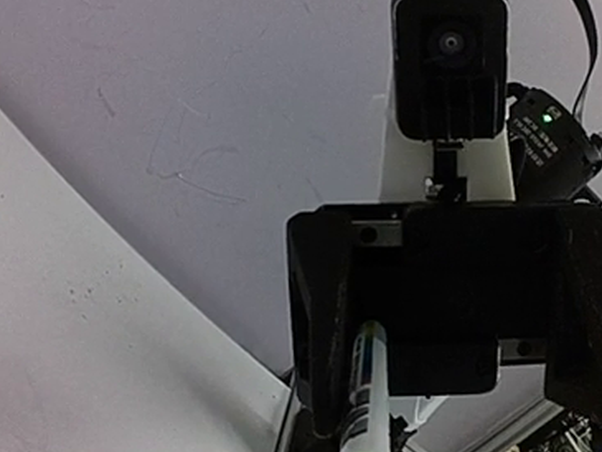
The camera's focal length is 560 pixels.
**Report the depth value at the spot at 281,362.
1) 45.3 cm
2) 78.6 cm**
2

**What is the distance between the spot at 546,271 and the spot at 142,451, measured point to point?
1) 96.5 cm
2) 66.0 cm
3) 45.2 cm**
3

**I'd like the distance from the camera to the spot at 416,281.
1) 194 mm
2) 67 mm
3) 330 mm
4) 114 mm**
1

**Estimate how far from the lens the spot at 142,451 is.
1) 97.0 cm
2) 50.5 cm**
2

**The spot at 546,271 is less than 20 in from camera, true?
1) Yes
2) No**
1

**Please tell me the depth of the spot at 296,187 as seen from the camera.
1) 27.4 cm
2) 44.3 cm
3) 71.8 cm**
3

